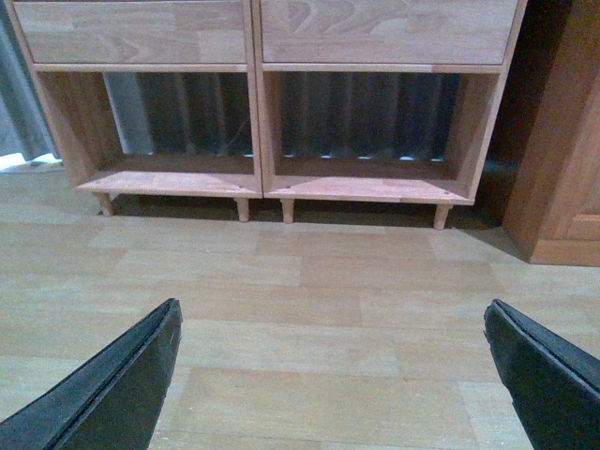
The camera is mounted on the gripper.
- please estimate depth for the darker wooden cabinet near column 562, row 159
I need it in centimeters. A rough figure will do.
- approximately 84 cm
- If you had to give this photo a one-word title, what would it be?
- Furniture
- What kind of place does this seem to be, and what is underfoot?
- It looks like an indoor room with a pale, wood-look plank floor.
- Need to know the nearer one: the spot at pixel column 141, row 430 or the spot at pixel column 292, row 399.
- the spot at pixel column 141, row 430
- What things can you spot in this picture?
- There are two light wooden units with open shelves, part of a darker wooden cabinet, a curtain, and two dark gripper fingers.
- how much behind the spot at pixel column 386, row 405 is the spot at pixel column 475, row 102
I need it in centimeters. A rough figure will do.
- approximately 35 cm
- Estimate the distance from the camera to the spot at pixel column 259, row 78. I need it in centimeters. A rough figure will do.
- approximately 91 cm
